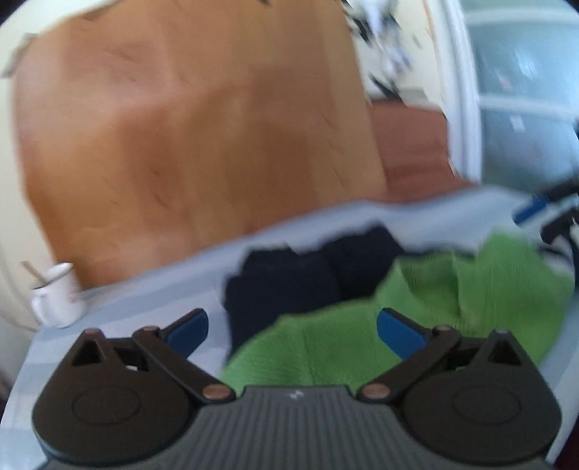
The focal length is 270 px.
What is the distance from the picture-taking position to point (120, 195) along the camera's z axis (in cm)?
41.9

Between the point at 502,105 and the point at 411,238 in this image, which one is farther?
the point at 502,105

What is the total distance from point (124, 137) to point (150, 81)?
110 millimetres

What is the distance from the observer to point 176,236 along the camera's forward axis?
0.50 meters

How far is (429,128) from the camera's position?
0.68 m

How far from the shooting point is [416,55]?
1.905 ft

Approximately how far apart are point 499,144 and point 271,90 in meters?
0.67

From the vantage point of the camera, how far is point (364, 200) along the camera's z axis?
0.65 m

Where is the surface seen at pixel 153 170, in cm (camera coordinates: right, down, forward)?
(-26.0, -14.5, 43.3)

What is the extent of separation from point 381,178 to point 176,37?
0.56m

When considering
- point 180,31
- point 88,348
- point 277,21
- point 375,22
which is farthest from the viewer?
point 375,22

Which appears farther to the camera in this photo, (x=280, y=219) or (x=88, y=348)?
(x=280, y=219)

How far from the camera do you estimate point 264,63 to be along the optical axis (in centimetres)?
44.1

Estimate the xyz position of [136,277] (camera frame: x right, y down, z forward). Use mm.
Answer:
(-323, 56, 480)

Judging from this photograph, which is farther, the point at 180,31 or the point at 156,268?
the point at 156,268

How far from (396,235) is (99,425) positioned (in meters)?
0.50

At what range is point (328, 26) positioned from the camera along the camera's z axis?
455 mm

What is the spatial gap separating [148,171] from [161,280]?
0.674 feet

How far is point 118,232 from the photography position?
44.0cm

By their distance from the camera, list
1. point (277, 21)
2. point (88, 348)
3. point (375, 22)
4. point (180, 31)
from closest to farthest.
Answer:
1. point (88, 348)
2. point (180, 31)
3. point (277, 21)
4. point (375, 22)

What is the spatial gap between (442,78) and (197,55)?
723mm

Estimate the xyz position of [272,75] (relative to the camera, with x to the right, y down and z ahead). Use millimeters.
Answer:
(-47, -344, 457)

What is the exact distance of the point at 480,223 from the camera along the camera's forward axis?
1.490ft
